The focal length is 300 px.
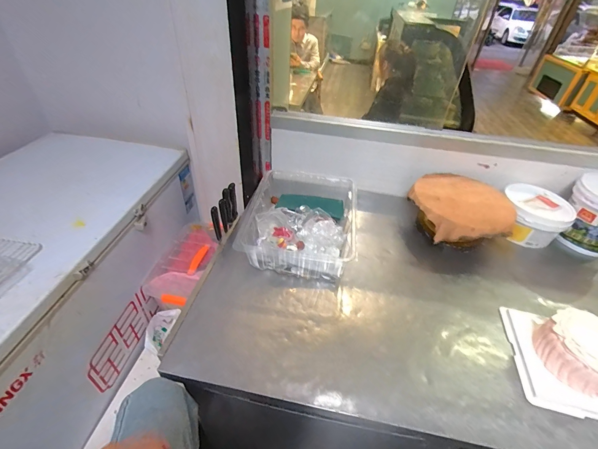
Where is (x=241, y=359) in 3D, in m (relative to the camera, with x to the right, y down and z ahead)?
(-0.118, 0.279, 0.610)

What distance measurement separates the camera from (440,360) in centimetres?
64.5

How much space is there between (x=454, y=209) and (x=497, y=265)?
0.215 metres

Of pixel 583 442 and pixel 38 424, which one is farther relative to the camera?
pixel 38 424

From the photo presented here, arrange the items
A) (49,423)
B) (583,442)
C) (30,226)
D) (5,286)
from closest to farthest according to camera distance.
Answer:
1. (583,442)
2. (5,286)
3. (49,423)
4. (30,226)

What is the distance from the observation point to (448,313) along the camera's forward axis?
74.7cm

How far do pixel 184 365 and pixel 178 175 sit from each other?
753 millimetres

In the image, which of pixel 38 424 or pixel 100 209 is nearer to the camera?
pixel 38 424

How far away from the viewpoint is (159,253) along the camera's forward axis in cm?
106.3

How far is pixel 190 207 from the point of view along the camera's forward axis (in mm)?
1262

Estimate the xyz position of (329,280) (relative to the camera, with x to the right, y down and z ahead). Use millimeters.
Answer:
(83, 150, 800)

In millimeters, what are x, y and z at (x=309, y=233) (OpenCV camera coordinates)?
(29, 25, 812)

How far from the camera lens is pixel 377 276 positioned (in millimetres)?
835

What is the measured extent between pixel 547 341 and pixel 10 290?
113.0cm

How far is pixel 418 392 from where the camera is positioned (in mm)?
591

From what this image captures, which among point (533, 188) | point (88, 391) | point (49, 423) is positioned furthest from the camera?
point (533, 188)

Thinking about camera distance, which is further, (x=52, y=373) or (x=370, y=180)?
(x=370, y=180)

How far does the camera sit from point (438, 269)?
859 millimetres

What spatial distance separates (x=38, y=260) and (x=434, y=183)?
3.601 ft

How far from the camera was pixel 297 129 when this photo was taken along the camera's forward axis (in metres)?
1.063

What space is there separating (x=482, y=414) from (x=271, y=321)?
455mm

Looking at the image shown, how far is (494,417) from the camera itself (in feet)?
1.859

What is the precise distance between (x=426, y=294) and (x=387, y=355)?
0.226 m
